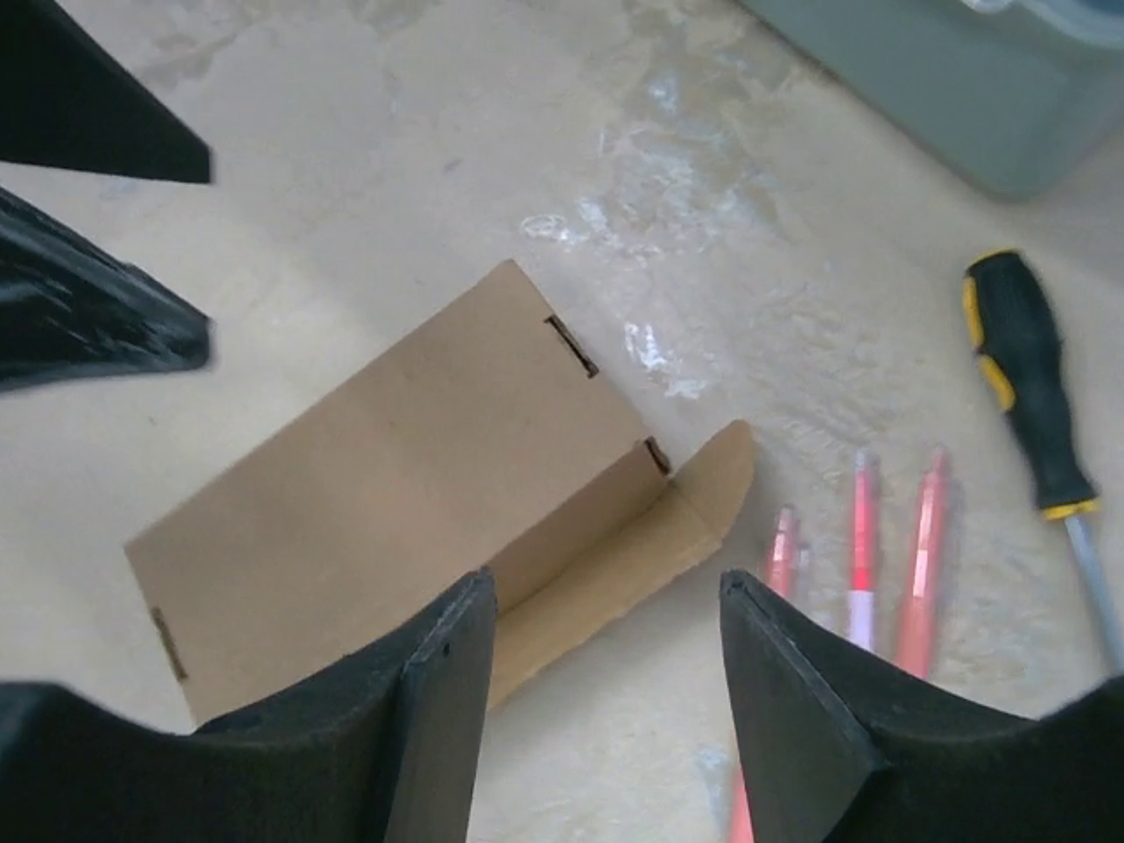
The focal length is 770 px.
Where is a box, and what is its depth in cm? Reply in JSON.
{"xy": [471, 461], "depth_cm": 26.5}
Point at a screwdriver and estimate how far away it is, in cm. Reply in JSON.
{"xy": [1010, 315], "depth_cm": 27.5}
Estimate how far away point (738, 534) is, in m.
0.294
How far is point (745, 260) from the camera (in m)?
0.329
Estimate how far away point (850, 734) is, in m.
0.068
